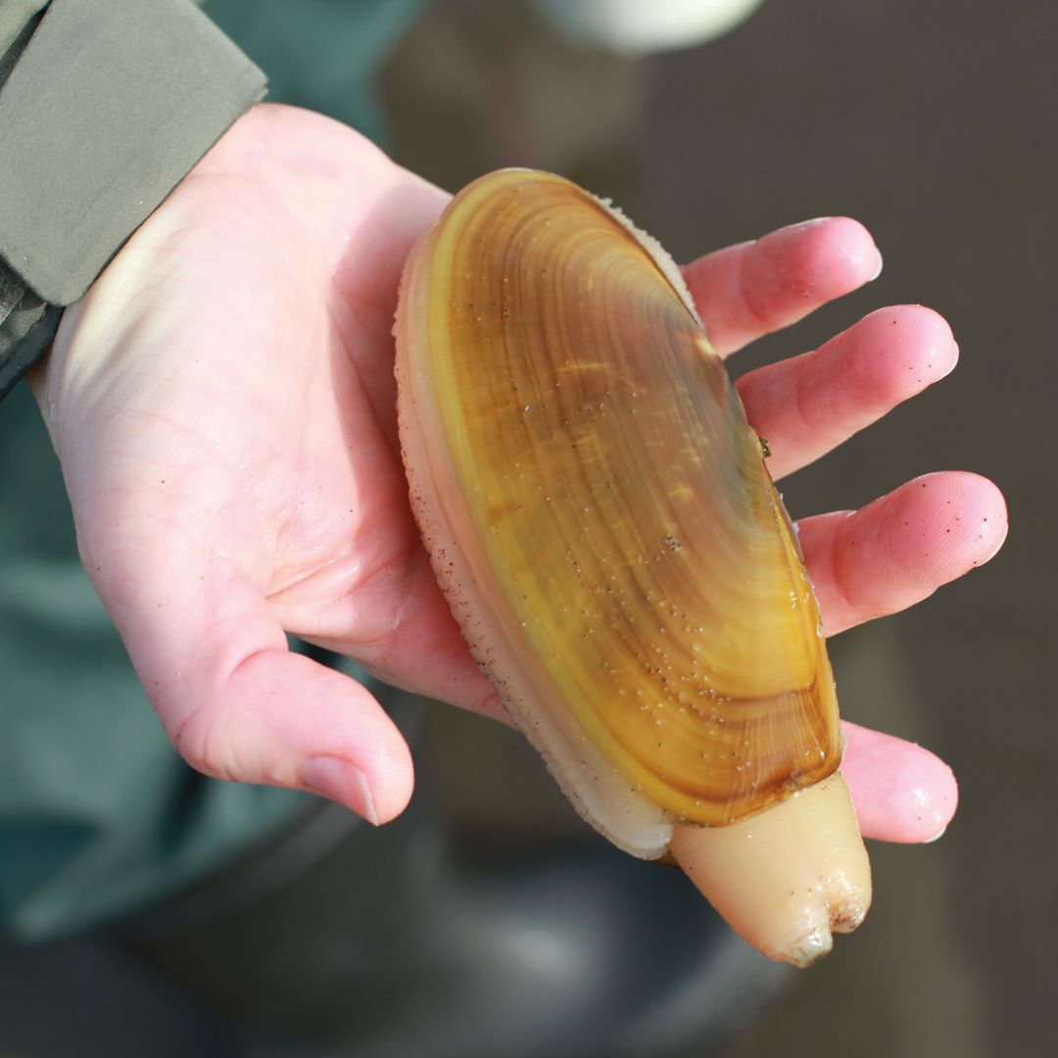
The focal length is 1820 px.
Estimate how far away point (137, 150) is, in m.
0.322
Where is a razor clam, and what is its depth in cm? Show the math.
Position in the image: (623, 551)
Edges: (464, 188), (801, 963)
Size in pixels = √((801 − 464)² + (963 − 188)²) = 845 px
Actual size ≈ 14.0 cm
Depth = focal length × actual size / size in pixels = 1820 × 14.0 / 845 = 30.2 cm
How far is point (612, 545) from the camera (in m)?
0.299
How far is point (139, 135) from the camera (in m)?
0.323
